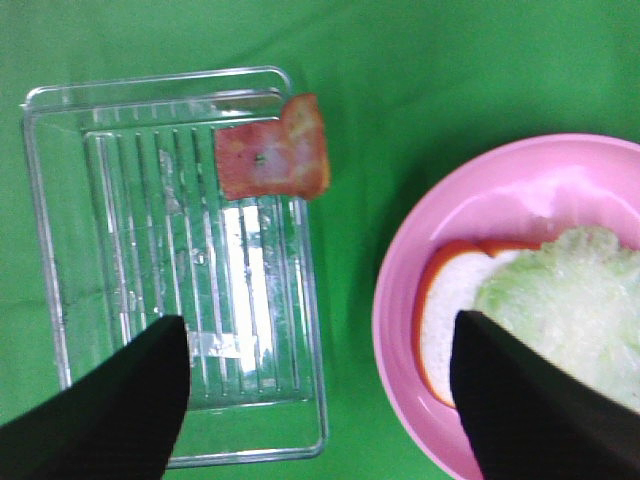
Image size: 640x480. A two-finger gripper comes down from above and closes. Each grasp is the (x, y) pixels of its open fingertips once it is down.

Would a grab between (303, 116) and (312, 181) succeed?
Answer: No

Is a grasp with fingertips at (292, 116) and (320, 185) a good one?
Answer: No

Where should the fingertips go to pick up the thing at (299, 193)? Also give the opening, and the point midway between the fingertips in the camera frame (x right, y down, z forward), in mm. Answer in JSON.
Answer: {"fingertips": [[264, 154], [348, 143]], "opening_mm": 40, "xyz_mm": [-6, -33, 233]}

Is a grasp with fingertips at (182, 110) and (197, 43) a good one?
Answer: No

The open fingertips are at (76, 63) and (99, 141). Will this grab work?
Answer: Yes

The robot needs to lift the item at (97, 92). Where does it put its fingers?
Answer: [[86, 57], [92, 149]]

